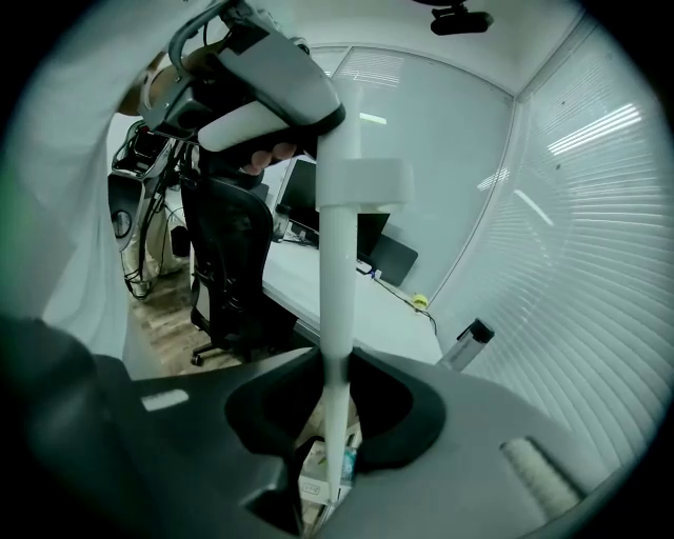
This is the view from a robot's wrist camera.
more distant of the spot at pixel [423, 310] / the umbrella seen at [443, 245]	not visible
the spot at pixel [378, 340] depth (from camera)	0.437 meters
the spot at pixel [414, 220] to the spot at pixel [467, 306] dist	0.532 meters
